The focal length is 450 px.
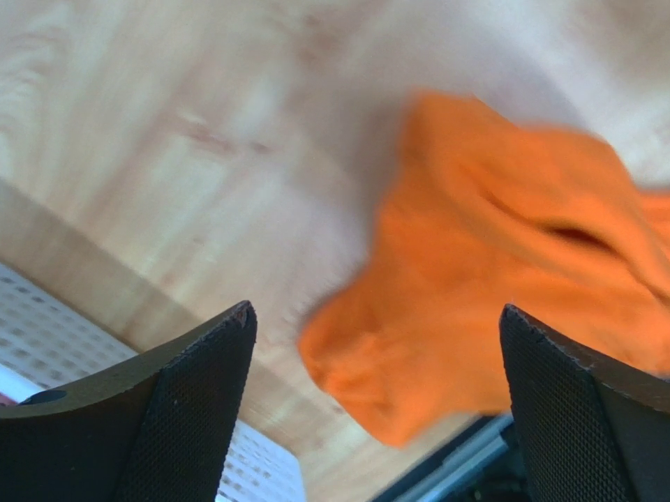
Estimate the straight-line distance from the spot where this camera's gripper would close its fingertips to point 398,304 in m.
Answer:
0.153

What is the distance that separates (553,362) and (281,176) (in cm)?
22.0

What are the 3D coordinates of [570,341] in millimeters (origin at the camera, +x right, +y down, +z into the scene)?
(57, 22, 104)

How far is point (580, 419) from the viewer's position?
84 millimetres

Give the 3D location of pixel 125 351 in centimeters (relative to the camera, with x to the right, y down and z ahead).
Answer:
(-14.5, 7.0, 32.7)

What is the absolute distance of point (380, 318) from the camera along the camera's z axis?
0.304 m

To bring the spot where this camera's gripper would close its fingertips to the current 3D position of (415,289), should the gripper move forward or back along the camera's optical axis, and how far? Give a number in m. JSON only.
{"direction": "forward", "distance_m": 0.144}

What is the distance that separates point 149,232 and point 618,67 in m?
0.308

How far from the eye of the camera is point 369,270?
30.8 centimetres

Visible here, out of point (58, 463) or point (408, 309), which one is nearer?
point (58, 463)

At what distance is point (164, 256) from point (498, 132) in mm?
227

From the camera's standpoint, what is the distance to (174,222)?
0.305m

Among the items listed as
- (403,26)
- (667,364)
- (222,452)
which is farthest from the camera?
(667,364)

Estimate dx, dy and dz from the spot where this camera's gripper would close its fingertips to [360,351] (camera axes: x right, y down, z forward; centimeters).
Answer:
(0.4, 4.9, 16.4)

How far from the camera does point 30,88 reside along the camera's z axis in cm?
27.9

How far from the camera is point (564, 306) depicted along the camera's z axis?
0.896 feet

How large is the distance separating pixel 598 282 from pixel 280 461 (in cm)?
26.3

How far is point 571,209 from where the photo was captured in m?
0.239

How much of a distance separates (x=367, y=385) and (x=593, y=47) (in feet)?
0.855

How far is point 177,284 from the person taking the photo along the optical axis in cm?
32.2

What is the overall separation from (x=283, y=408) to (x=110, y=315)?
144 mm

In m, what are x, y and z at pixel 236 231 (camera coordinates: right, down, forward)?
(-0.063, -0.012, 0.305)

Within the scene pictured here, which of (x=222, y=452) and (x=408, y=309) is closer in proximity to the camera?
(x=222, y=452)

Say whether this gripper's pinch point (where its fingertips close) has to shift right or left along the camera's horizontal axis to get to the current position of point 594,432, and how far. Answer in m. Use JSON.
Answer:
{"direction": "right", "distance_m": 0.034}

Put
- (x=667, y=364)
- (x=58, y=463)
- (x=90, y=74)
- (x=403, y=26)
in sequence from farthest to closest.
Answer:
(x=667, y=364) → (x=90, y=74) → (x=403, y=26) → (x=58, y=463)

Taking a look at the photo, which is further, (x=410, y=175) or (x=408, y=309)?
(x=408, y=309)

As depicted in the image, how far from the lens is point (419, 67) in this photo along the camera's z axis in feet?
0.848
